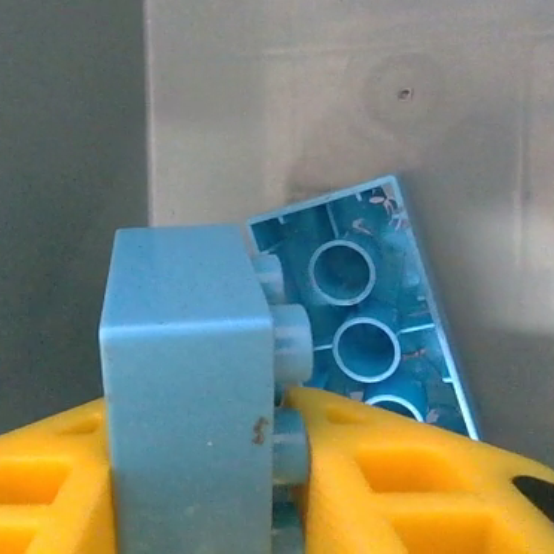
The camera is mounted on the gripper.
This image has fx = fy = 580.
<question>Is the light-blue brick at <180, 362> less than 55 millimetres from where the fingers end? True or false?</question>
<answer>true</answer>
